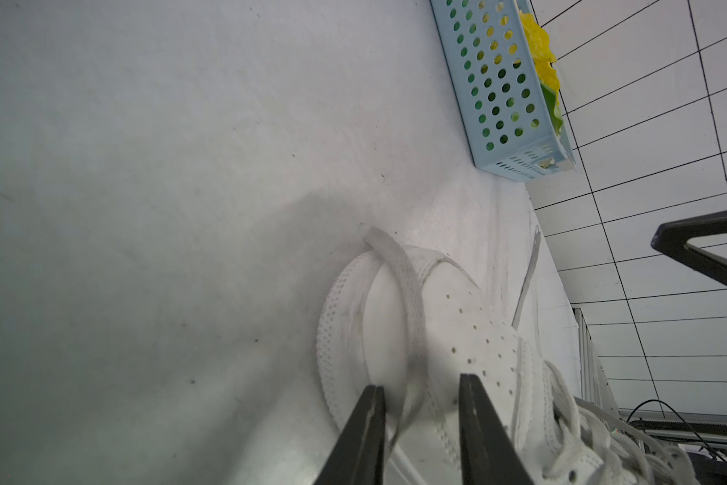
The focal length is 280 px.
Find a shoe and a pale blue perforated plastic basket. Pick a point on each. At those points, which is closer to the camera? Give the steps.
Shoe: pixel (410, 328), depth ~ 9.4 cm
Pale blue perforated plastic basket: pixel (516, 146), depth ~ 27.7 cm
Compare the depths: 9.4 < 27.7
Closer to the camera: shoe
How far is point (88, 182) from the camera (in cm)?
7.3
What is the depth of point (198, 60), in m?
0.10
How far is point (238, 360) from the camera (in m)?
0.09
